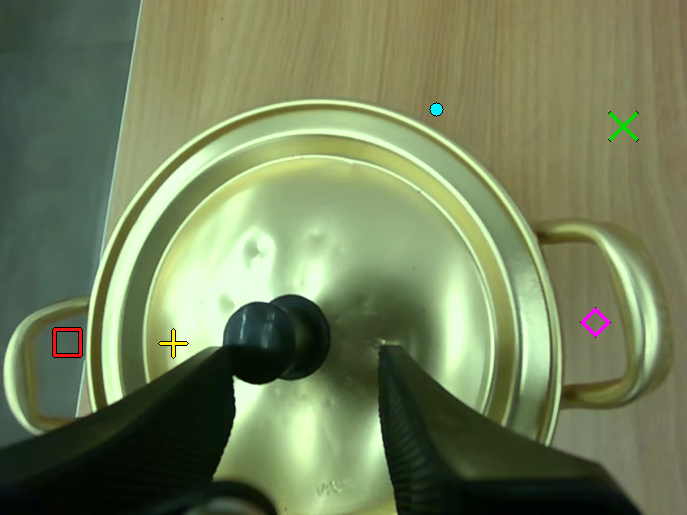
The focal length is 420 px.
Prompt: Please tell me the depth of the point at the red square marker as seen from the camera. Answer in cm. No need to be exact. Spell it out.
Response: one hundred sixteen centimetres

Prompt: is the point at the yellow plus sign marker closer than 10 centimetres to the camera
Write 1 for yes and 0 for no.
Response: 0

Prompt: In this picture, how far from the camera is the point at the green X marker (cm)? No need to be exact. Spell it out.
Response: eighteen centimetres

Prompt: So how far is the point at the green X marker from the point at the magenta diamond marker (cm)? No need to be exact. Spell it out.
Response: nine centimetres

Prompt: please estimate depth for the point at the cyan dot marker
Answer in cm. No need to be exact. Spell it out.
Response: twenty-one centimetres

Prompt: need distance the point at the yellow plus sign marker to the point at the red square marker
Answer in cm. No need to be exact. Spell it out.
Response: one hundred twenty-five centimetres

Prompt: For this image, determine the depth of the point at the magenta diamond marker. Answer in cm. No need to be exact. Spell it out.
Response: eighteen centimetres

